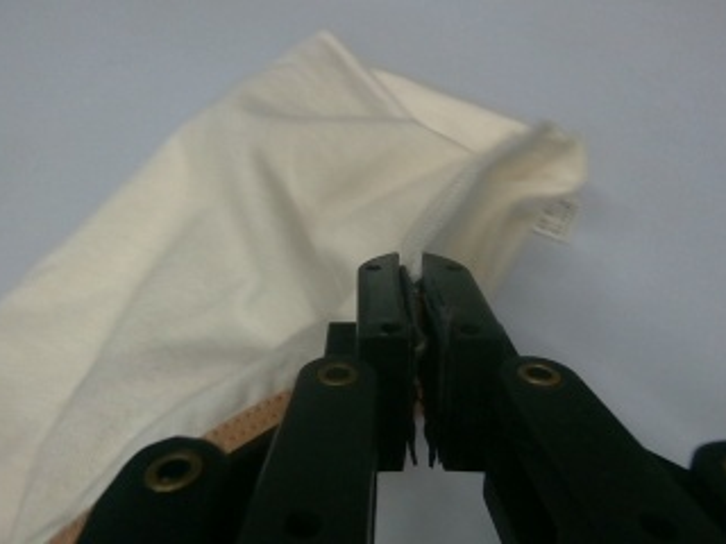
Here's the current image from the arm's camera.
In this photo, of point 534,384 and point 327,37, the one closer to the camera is point 534,384.
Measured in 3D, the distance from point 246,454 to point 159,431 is 0.079 m.
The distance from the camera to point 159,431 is 0.132 m.
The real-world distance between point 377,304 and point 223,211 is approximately 0.108 m.
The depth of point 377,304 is 0.090 m.
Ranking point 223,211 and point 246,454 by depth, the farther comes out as point 223,211.
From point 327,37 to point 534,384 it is 0.205 m.
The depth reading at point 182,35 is 0.234 m.
